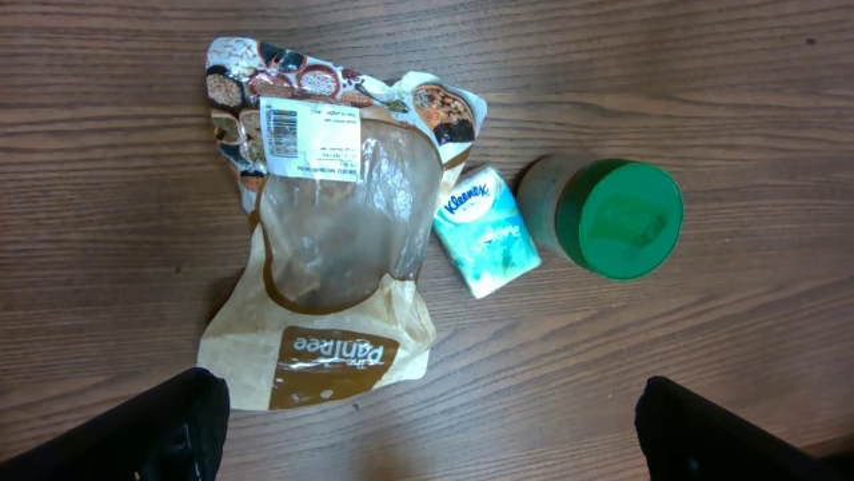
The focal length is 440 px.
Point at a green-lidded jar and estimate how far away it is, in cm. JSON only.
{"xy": [603, 211], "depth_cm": 23.0}
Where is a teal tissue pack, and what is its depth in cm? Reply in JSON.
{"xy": [478, 225], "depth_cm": 27.5}
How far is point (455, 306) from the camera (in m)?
0.32
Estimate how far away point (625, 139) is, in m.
0.31
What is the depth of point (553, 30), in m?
0.28
